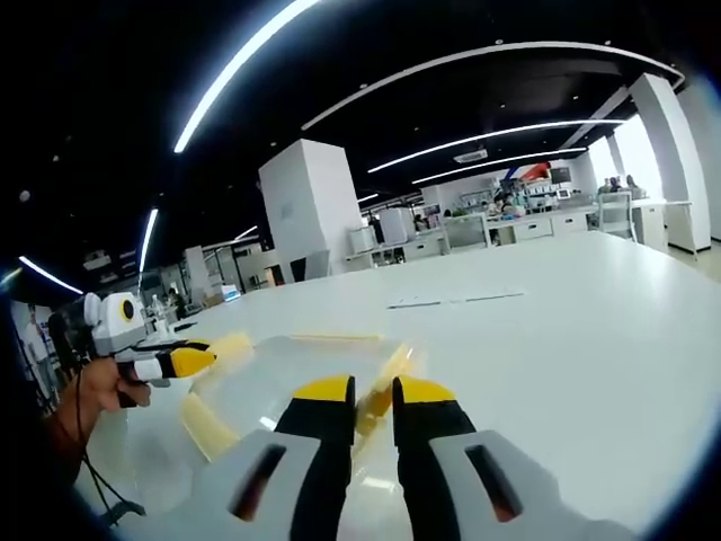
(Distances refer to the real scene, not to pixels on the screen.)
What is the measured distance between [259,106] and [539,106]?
487.7cm

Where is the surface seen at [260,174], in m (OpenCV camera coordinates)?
(-1.907, -1.693, 3.399)

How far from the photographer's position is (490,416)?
0.161 meters

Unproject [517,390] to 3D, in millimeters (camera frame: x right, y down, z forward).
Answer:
(137, 110, 176)

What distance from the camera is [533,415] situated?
0.139 m

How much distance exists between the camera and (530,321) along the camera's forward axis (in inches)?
11.36

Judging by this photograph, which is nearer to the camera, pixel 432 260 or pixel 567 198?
pixel 432 260

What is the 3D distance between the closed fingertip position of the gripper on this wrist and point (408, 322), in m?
0.307

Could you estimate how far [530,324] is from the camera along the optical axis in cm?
28.3

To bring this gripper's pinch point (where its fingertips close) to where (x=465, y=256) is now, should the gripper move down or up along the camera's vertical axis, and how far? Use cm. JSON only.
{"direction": "up", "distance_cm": 13.1}

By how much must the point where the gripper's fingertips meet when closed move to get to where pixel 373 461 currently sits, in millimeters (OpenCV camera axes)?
(-12, 96, 21)

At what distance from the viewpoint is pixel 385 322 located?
457 mm

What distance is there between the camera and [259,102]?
6.399 feet

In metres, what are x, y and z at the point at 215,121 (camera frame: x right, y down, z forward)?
(-1.891, -1.834, 1.897)

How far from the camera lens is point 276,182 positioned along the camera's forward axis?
327.0 centimetres

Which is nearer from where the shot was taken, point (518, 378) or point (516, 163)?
point (518, 378)

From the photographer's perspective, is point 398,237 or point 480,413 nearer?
point 480,413

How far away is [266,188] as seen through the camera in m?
3.401

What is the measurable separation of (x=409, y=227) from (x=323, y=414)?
2780 mm

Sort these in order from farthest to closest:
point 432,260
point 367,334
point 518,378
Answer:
point 432,260, point 367,334, point 518,378

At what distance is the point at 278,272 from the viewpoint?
3.857 metres

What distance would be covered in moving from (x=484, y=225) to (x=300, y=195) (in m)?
2.442

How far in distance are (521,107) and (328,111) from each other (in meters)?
3.650

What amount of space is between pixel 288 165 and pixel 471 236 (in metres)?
2.711

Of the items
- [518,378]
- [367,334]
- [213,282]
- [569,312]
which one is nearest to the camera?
[518,378]

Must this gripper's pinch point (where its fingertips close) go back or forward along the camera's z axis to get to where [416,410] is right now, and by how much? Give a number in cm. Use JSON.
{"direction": "back", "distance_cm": 4.7}

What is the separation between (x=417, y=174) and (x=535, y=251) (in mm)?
5600
